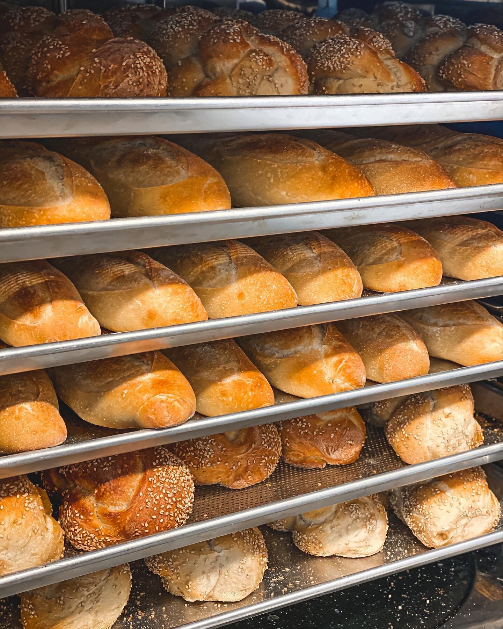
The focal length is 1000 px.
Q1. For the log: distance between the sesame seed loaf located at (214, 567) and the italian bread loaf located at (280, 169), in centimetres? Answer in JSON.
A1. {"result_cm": 44}

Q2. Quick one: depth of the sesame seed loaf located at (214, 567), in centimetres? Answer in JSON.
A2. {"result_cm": 111}

